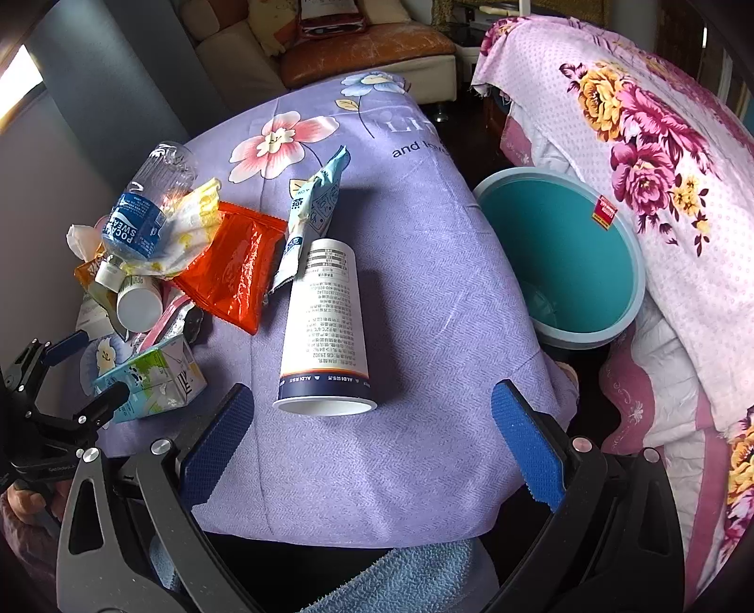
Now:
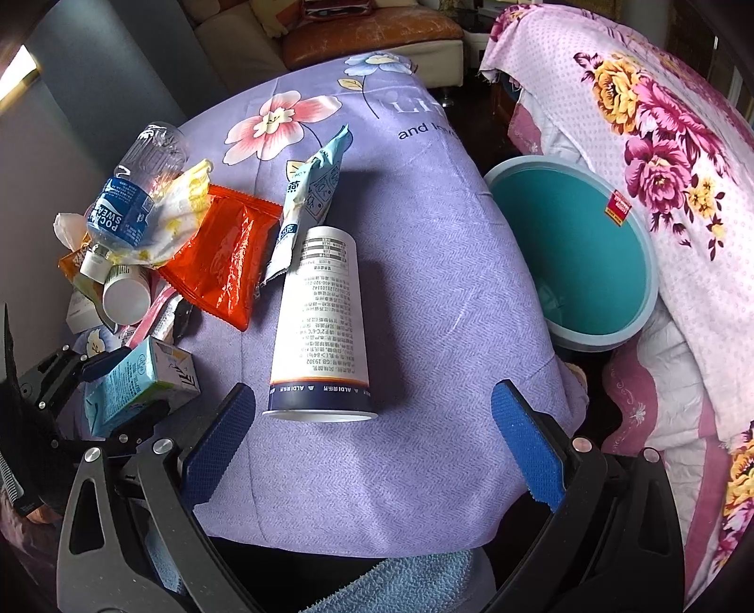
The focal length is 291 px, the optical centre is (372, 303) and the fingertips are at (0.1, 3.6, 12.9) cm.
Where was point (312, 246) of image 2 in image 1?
[315, 256]
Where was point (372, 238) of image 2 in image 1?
[370, 249]
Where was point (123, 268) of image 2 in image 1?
[137, 278]
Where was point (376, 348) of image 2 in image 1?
[374, 348]
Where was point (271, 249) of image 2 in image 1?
[278, 260]
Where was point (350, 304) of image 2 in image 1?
[351, 306]
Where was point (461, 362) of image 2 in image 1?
[452, 358]
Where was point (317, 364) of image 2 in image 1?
[322, 357]
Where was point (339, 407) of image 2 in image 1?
[343, 394]
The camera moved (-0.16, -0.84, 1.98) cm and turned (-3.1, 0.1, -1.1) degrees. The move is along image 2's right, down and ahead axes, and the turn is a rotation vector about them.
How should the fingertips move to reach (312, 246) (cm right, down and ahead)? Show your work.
Match in image 1: (315, 256)
Lens distortion: small
Without the rotation = (315, 256) rotated by (3.1, -0.1, 1.1) degrees = (315, 239)
Disparity in y = 239 - 246 = -7 px, too small to triangulate
Depth by eye ≈ 16.4 cm
Right of the camera = (x - centre x) × depth / focal length = (312 - 372) × 16.4 / 291 = -3.4 cm
Down from the camera = (y - centre y) × depth / focal length = (246 - 303) × 16.4 / 291 = -3.2 cm
Offset = (right, down, depth) - fingertips = (-3.4, -3.2, 16.4) - (0.1, 3.6, 12.9) = (-3.5, -6.8, 3.5) cm
If I closed now, would that point be between the fingertips? no
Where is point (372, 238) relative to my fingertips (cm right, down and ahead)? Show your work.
Match in image 1: (370, 249)
Lens distortion: small
Without the rotation = (370, 249) rotated by (3.1, -0.1, 1.1) degrees = (371, 232)
Disparity in y = 232 - 238 = -6 px, too small to triangulate
Depth by eye ≈ 20.9 cm
Right of the camera = (x - centre x) × depth / focal length = (372 - 372) × 20.9 / 291 = 0.0 cm
Down from the camera = (y - centre y) × depth / focal length = (238 - 303) × 20.9 / 291 = -4.7 cm
Offset = (right, down, depth) - fingertips = (0.0, -4.7, 20.9) - (0.1, 3.6, 12.9) = (-0.1, -8.3, 8.0) cm
If I closed now, would that point be between the fingertips? no
